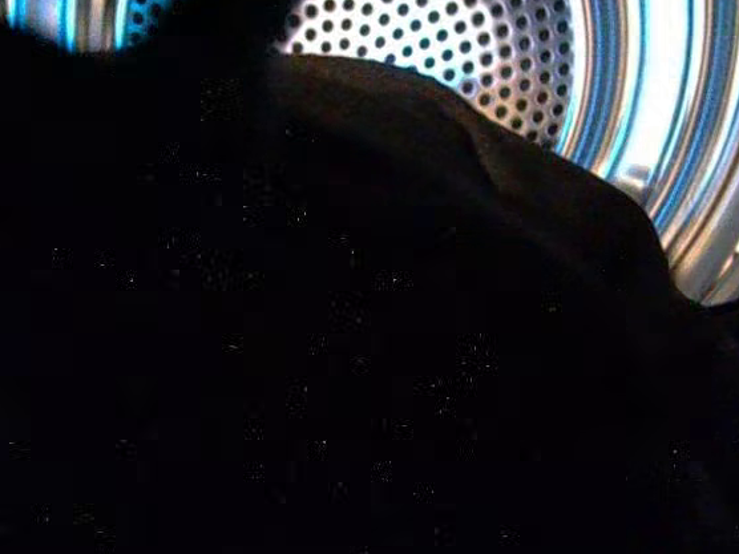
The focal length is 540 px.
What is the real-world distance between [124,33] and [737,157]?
433mm

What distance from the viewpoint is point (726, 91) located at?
33.9 cm

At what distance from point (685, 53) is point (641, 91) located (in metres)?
0.033

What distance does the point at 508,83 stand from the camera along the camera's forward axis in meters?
0.385

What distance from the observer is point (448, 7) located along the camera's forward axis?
14.86 inches

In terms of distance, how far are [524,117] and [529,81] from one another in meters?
0.025

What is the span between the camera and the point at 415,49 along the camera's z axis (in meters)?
0.388

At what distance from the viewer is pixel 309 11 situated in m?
0.388

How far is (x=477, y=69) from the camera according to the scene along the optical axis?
0.386 m

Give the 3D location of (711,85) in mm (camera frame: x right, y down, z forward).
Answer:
(222, -124, 344)

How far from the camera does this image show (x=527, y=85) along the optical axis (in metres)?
0.386

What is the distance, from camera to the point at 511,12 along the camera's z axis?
37.1cm

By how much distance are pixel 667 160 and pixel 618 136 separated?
0.036 meters

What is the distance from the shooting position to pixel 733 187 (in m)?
0.345

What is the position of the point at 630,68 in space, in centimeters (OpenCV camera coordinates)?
(17.8, -14.2, 36.1)

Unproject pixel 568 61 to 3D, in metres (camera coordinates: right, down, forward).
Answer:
(0.140, -0.152, 0.375)

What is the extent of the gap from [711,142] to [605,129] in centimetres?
6.6

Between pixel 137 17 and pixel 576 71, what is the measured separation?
0.320m
